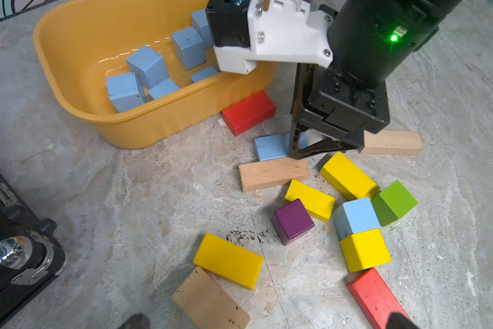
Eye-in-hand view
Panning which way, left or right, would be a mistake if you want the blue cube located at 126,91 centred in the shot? Right
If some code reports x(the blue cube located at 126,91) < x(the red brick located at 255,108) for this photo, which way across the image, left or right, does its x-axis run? Right
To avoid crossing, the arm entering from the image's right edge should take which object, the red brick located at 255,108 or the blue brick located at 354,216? The blue brick
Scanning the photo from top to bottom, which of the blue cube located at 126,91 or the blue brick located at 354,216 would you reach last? The blue brick
